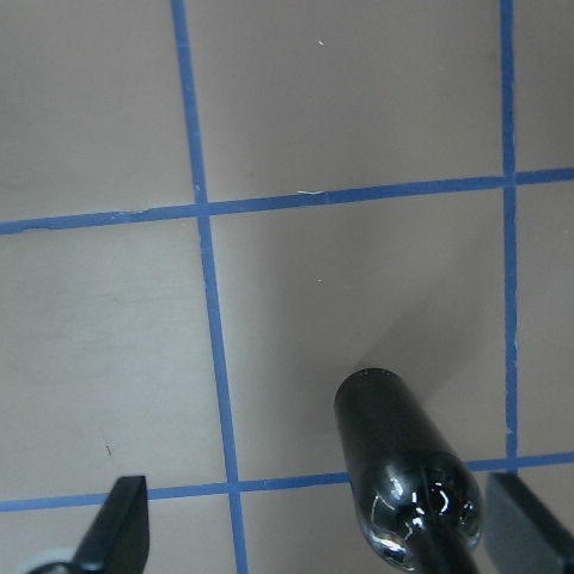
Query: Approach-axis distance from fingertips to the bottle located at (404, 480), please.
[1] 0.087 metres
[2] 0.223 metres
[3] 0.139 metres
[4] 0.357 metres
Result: [3]
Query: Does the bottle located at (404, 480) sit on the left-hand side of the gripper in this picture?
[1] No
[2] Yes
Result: [1]
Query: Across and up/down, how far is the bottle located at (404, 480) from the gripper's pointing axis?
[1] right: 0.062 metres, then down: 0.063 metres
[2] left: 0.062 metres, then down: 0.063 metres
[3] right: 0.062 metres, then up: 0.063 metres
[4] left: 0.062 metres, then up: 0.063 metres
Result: [1]
